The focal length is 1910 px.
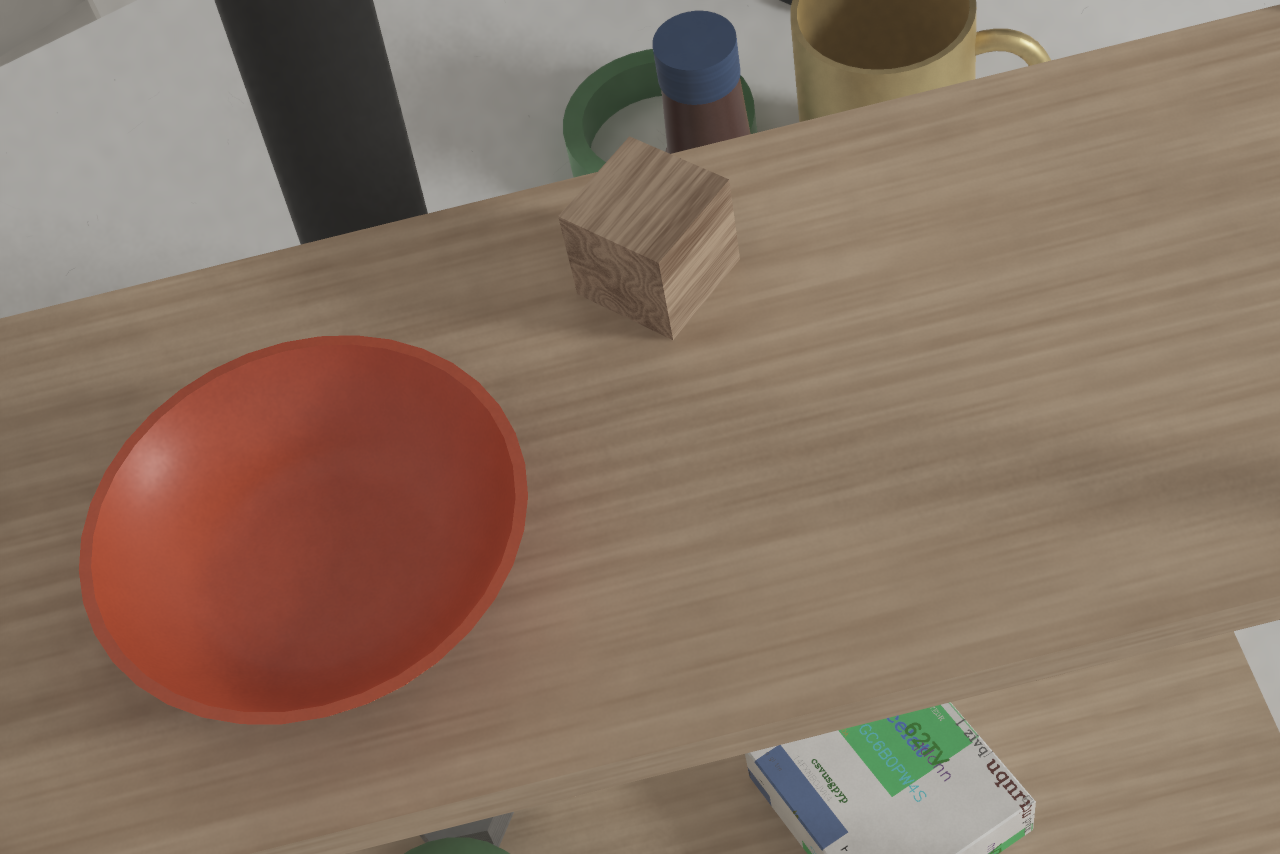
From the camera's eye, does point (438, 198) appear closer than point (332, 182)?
No

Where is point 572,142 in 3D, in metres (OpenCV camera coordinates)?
(-0.033, -0.140, 0.941)

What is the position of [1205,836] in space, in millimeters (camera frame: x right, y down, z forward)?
(211, 153, 710)

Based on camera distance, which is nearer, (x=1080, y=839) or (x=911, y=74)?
(x=1080, y=839)

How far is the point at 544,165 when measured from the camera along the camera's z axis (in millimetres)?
968

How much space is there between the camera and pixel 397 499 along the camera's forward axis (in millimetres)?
477

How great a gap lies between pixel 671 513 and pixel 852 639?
0.057 metres

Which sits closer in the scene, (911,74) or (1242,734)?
(1242,734)

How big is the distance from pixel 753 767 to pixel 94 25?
0.608 meters

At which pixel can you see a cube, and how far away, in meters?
(651, 237), 0.480 meters

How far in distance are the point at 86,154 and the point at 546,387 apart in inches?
23.65

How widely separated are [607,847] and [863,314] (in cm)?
31.7

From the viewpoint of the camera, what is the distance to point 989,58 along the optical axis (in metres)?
0.970

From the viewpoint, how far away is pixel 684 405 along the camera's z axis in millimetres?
488

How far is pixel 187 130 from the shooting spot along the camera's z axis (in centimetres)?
101.6

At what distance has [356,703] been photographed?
1.386 ft

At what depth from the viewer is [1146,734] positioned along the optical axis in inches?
29.00

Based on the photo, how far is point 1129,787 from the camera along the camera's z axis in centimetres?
72.5
